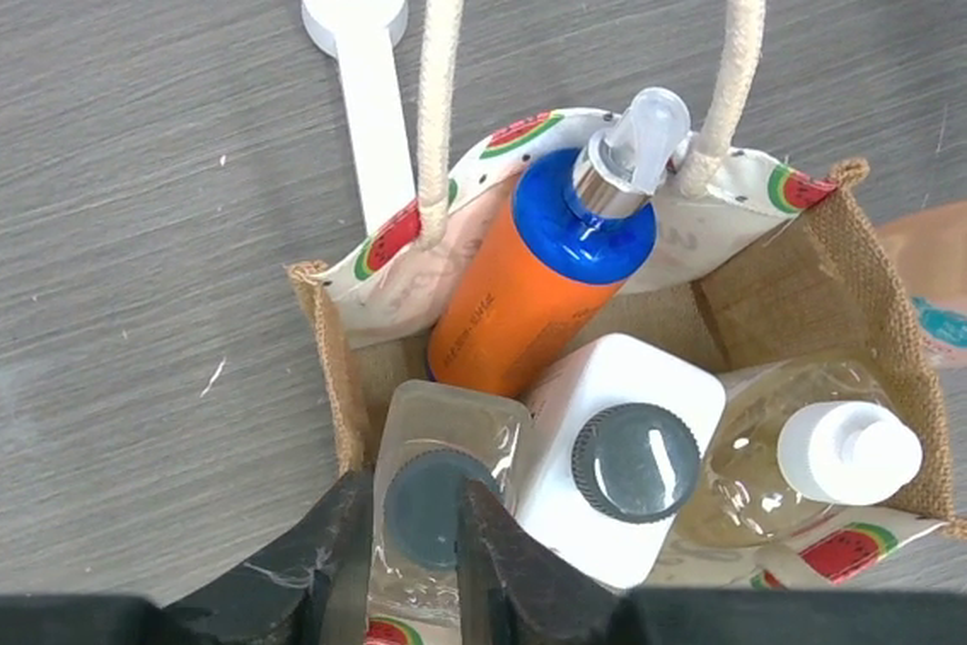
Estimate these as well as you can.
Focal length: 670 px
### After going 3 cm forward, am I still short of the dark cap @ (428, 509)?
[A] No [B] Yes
[A]

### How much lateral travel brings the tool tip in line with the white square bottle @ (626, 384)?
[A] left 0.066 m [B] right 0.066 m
[B]

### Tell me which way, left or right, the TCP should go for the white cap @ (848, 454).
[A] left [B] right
[B]

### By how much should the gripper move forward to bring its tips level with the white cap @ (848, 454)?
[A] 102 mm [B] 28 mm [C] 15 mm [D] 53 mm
[B]

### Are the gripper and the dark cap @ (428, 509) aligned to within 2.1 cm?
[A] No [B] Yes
[A]

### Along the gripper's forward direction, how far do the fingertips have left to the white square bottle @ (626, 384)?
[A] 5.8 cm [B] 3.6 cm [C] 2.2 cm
[A]

